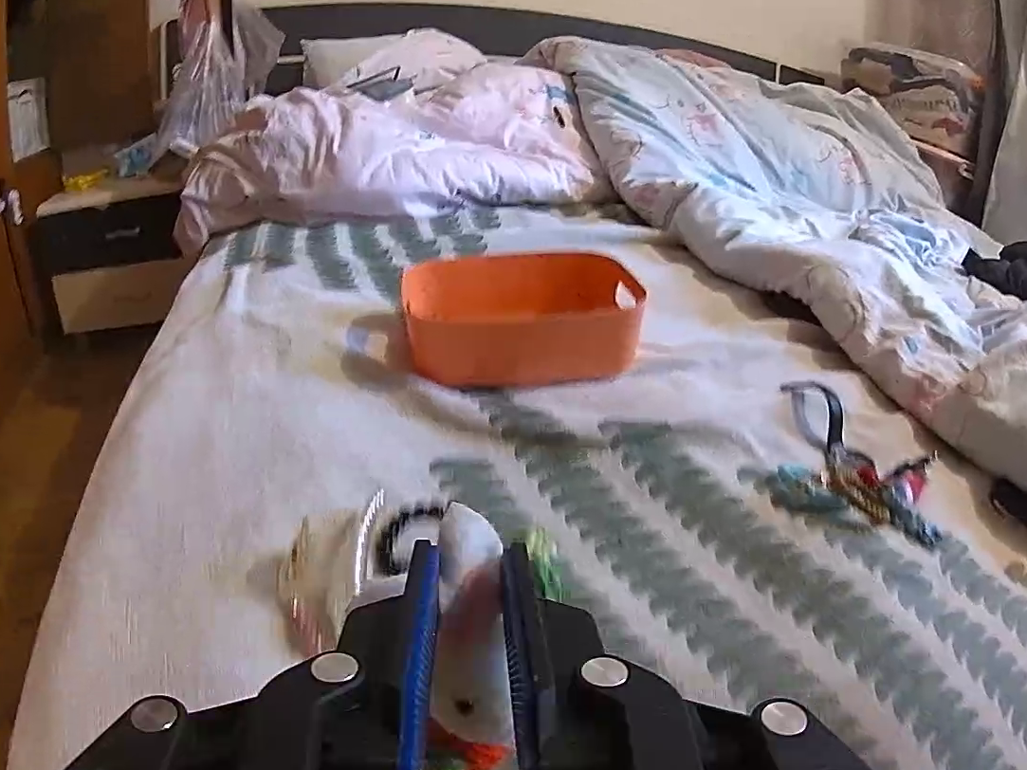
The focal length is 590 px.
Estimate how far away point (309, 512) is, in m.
0.332
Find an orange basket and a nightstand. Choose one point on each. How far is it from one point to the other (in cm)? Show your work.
Orange basket: pixel (587, 318), depth ≈ 42.9 cm
Nightstand: pixel (107, 254), depth ≈ 123.2 cm
Gap in the image plane ≈ 102.6 cm
Depth gap = 123.2 - 42.9 = 80.3 cm
Total distance = √(gap in the image plane² + depth gap²) = √(102.6² + 80.3²) = 130.3 cm
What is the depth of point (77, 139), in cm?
130.8
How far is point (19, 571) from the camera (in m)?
0.764
